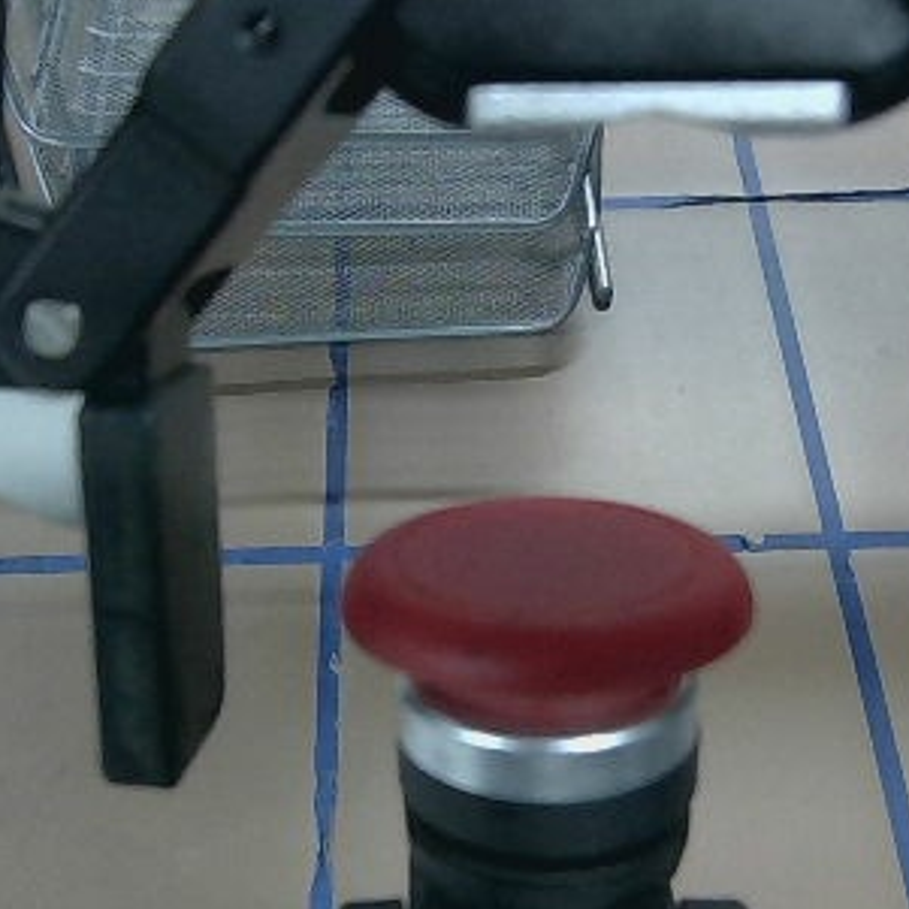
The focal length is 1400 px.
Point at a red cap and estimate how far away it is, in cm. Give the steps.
Location: (539, 617)
Endpoints: (345, 617), (750, 617)
Span in pixels = 750 - 345 = 405 px
Physical span ~ 3.7 cm
Depth = focal length * physical span / span in pixels = 1400 * 3.7 / 405 = 12.8 cm
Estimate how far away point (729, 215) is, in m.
0.800
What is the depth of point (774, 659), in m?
0.625
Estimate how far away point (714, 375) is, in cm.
72.7
